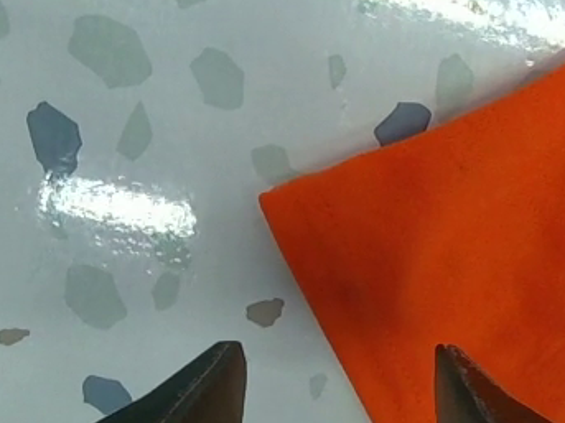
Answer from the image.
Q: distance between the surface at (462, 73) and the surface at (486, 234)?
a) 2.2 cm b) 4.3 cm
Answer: b) 4.3 cm
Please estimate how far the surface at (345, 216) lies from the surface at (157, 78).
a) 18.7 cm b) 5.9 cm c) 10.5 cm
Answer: b) 5.9 cm
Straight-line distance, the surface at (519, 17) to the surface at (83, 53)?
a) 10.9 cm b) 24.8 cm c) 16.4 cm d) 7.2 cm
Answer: a) 10.9 cm
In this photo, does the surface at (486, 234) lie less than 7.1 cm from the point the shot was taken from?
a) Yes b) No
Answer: b) No
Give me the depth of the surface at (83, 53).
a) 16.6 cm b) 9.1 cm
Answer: a) 16.6 cm
